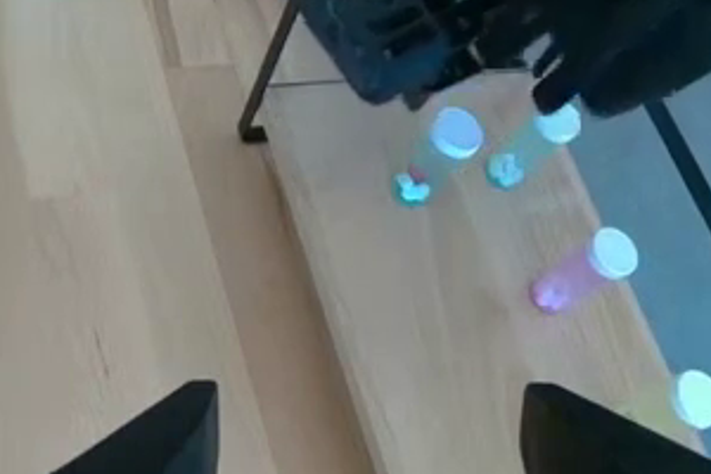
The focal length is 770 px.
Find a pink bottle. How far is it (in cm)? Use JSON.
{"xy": [605, 261], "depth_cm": 38.7}
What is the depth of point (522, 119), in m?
0.50
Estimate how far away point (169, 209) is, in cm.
44.5
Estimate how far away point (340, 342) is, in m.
0.40
